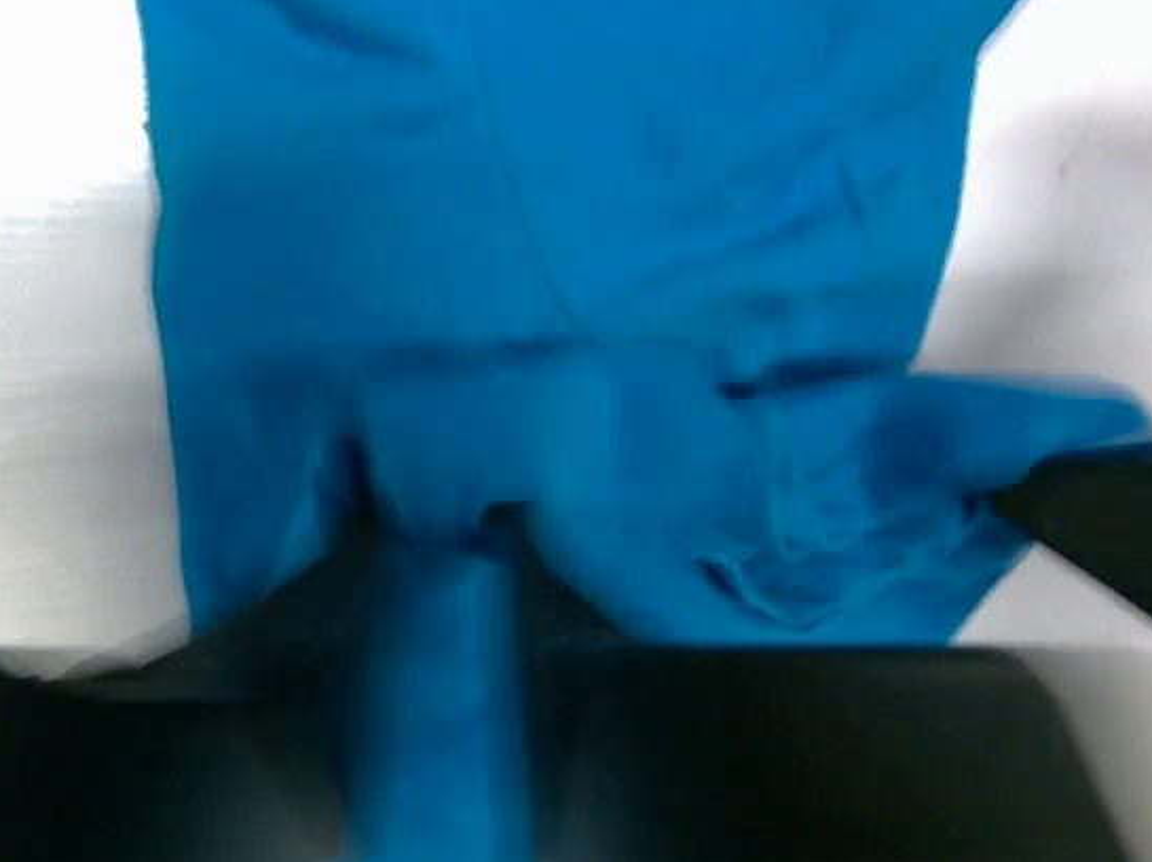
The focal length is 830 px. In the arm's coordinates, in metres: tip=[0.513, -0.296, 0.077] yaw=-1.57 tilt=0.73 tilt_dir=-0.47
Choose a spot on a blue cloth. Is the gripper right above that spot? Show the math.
Blue cloth: at (561, 205)
Going straight down, the gripper lands at: (386, 463)
Gap right in the image ≈ 0.046 m
Gap up in the image ≈ 0.055 m
Image right, in the arm's axes = (cos(yaw), sin(yaw)) = (cos(-1.57), sin(-1.57)) = (0.001, -1.000)
Image up, in the arm's axes = (-sin(yaw), cos(yaw)) = (1.000, 0.001)
Move = gap right · image right + gap up · image up = 0.046 · (0.001, -1.000) + 0.055 · (1.000, 0.001) = (0.055, -0.046) m
Target = tip + move = (0.513, -0.296) + (0.055, -0.046) = (0.568, -0.342) m
Distance to move = √(0.055² + (-0.046)²) = 0.072 m
Lined up (within 0.02 m)? 0.072 ≥ 0.02, so no
